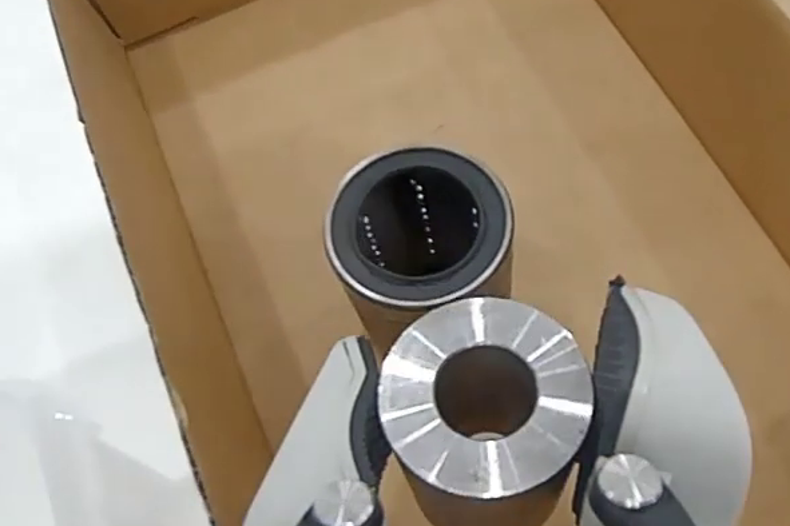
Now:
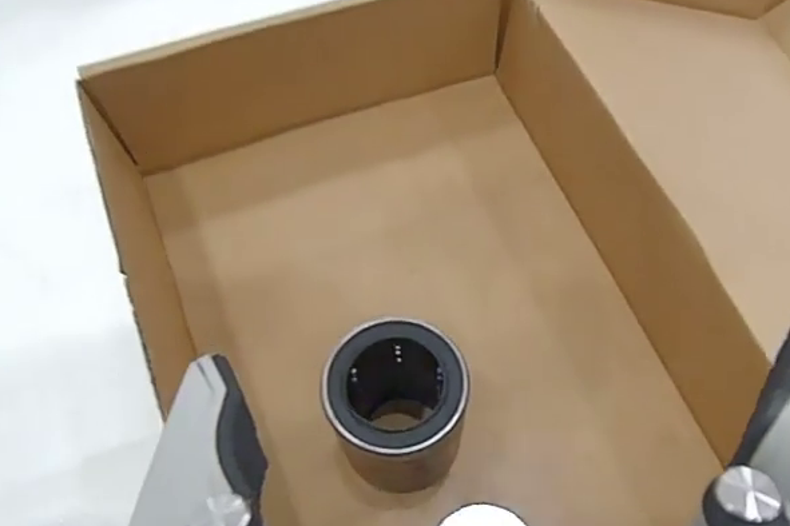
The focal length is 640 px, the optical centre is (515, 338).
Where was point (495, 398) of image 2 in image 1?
[546, 261]
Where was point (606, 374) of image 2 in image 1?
[681, 231]
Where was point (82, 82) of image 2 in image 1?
out of view
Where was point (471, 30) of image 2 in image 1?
out of view
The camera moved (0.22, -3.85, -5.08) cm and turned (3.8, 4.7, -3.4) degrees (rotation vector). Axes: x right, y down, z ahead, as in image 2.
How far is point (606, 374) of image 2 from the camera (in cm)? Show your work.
In image 1: (681, 231)
Lens distortion: small
With the camera's turn undone = (681, 231) rotated by (-3.8, -4.7, 3.4) degrees = (630, 284)
Parallax in y = 284 - 374 = -90 px
Pixels from centre = 284 - 338 = -54 px
Depth = (focal length * move down - pixels from centre * move ahead) / parallax = (640 * (-3.85) - (-54) * (-5.08)) / (-90) = (-2464 - 274.32) / (-90) = -2738.32 / (-90) = 30.4 cm
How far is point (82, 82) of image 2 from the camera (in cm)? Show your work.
In image 1: out of view, so can't triangulate
Depth by eye: about 26.7 cm
